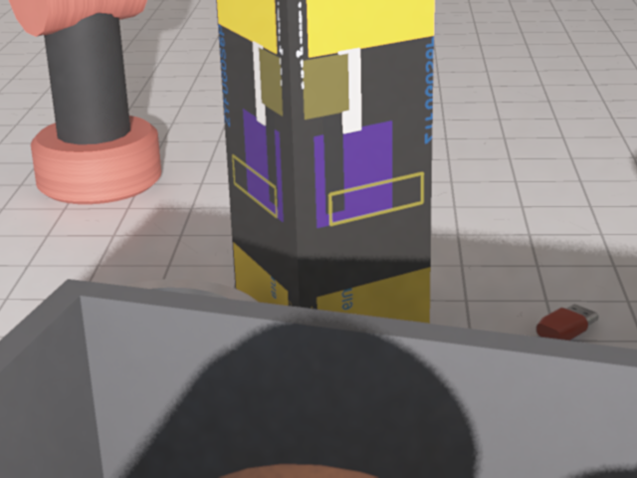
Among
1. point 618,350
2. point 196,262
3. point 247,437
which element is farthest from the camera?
point 196,262

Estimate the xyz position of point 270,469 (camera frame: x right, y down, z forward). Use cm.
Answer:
(-0.8, 3.6, 17.8)

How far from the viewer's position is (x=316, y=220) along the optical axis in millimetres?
465

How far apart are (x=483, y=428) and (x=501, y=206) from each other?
0.39 m

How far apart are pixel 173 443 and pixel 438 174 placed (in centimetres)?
42.1

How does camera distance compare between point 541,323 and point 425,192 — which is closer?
point 425,192

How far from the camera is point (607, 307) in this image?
1.888 ft

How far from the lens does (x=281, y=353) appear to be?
32.7cm

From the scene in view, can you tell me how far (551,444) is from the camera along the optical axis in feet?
1.03

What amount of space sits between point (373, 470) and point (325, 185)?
0.507 ft

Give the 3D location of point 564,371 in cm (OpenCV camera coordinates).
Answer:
(6.4, 3.5, 30.3)

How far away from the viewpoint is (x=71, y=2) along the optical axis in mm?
664

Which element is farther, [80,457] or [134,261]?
[134,261]

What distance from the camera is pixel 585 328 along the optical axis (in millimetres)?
549

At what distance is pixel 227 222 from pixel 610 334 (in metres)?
0.24

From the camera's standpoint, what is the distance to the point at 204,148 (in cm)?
80.1

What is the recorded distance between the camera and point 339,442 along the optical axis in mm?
334
